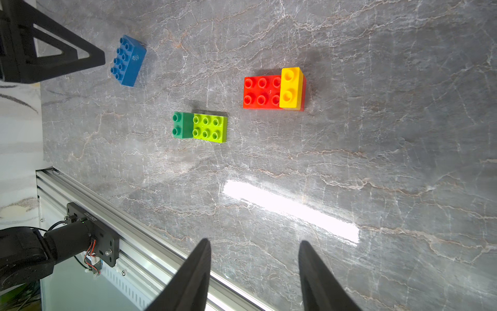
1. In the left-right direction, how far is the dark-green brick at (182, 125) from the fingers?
0.090 m left
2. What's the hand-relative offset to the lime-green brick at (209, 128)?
0.057 m left; 0.011 m up; 0.152 m forward
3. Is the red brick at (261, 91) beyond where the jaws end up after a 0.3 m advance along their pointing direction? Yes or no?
no
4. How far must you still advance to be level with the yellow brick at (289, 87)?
0.097 m
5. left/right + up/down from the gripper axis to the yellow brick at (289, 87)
0.031 m right; 0.066 m up
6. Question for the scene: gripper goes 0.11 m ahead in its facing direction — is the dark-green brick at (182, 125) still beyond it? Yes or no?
yes
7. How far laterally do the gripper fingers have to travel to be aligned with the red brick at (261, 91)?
0.008 m right
